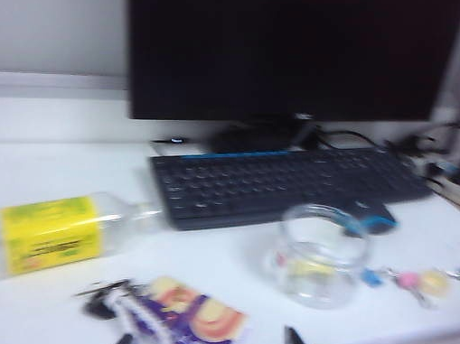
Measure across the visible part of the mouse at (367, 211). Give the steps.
Real span ≈ 6.5 cm
Opposite edges: (352, 198), (389, 229)
Apparent span = √((389 - 352)² + (229 - 198)²) = 48 px
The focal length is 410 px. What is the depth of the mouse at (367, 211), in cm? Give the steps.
Distance from the camera = focal length · real span / apparent span = 410 · 6.5 / 48 = 55.5 cm
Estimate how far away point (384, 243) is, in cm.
55.3
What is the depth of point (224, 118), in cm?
62.8
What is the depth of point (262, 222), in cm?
54.5
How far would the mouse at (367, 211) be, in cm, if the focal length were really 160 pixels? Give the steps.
Distance from the camera = focal length · real span / apparent span = 160 · 6.5 / 48 = 21.7 cm
